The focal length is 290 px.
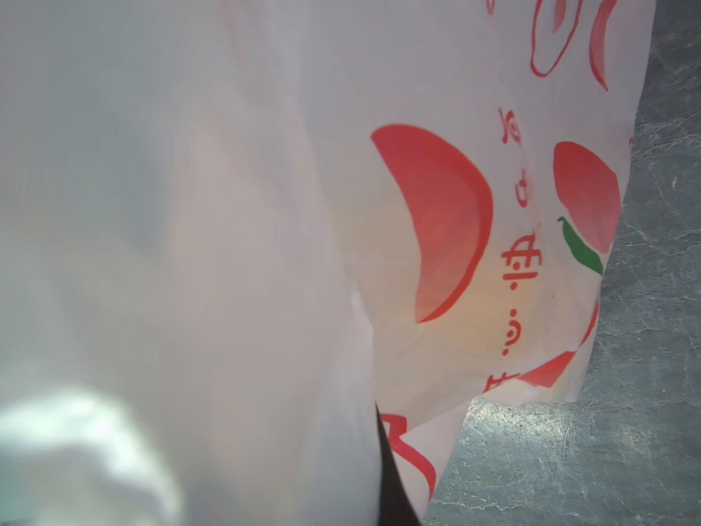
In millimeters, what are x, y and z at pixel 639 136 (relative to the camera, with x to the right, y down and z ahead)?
(227, -93, 220)

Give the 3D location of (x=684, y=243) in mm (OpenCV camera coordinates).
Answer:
(250, -14, 211)

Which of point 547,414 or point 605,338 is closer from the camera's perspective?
point 605,338

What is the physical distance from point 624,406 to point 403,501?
0.925ft

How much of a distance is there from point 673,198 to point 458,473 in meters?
0.299

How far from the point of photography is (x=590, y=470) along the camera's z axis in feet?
0.825

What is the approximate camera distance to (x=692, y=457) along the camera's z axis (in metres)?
0.217

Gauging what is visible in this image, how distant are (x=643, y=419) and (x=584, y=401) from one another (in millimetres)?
38

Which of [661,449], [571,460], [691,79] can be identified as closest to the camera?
[691,79]

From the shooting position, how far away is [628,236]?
0.746 feet

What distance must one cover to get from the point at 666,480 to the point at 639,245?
17.1 cm

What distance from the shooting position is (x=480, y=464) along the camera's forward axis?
11.75 inches

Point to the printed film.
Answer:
(447, 228)

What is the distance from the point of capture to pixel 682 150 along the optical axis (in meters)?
0.208

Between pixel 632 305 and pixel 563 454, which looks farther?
pixel 563 454

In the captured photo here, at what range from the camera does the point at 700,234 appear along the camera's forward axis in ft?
0.677

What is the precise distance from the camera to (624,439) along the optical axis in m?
0.238

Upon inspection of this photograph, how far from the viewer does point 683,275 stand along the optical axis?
21.3 cm
